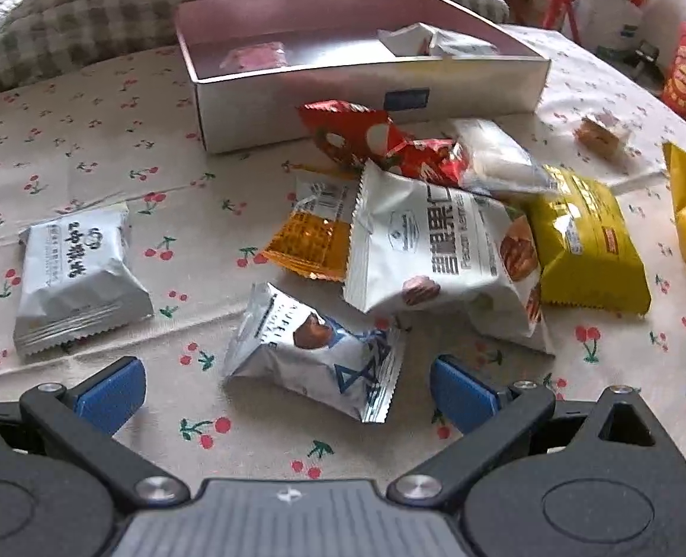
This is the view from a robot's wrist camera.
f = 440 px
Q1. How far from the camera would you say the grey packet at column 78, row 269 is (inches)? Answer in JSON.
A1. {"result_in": 6.3}

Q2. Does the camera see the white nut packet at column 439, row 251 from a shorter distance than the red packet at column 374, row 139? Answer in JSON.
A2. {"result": true}

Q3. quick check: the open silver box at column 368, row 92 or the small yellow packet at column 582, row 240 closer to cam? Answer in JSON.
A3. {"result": "small yellow packet"}

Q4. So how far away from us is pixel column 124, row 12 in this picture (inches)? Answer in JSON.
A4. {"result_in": 12.4}

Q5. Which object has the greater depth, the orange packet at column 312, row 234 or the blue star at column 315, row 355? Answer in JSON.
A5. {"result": "orange packet"}

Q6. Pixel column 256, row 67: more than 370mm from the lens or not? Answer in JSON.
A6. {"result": false}

